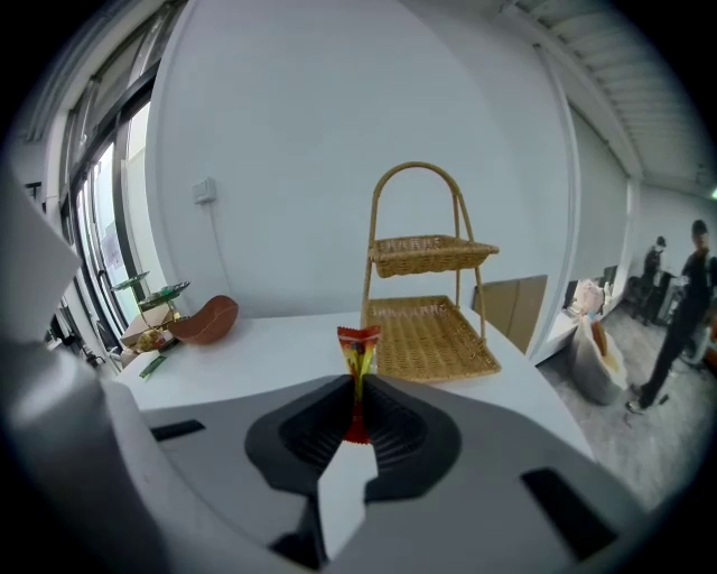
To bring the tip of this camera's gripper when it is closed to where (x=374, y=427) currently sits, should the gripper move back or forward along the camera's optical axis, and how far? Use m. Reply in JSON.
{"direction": "back", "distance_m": 0.022}

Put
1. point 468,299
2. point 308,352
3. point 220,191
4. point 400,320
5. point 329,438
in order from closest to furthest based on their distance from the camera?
point 329,438 → point 308,352 → point 400,320 → point 220,191 → point 468,299

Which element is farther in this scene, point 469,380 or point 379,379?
point 469,380

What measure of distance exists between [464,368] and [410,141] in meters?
0.670

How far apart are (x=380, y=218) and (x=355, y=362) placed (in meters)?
0.530

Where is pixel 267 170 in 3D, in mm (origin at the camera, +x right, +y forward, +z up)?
(-316, 460, 403)

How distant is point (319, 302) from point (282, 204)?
1.248 ft

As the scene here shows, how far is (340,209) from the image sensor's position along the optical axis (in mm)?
530

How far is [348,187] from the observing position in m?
0.506

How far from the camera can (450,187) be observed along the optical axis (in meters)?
0.225

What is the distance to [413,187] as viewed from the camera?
516 millimetres

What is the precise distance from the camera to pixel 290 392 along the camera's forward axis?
0.075 metres

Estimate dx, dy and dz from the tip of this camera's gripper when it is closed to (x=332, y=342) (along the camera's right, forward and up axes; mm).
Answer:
(-62, 291, -74)

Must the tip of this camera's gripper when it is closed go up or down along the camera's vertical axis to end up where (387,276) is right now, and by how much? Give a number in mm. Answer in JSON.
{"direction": "up", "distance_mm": 70}

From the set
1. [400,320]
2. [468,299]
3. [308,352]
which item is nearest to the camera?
[308,352]

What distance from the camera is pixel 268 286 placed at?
61.3cm

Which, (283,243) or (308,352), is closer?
(308,352)

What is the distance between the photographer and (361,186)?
507 mm

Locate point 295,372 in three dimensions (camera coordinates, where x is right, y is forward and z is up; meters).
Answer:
(-0.135, 0.317, -0.171)

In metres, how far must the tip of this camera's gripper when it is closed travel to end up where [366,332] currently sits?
0.031

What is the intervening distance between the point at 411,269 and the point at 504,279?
2.642 feet

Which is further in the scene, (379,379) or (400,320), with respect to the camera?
(400,320)

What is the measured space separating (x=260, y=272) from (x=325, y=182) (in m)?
0.406

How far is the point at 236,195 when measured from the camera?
47.9 centimetres

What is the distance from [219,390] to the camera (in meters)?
0.264

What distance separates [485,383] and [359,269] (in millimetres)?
500

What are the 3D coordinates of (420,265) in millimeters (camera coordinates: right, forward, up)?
(71, 192, 29)
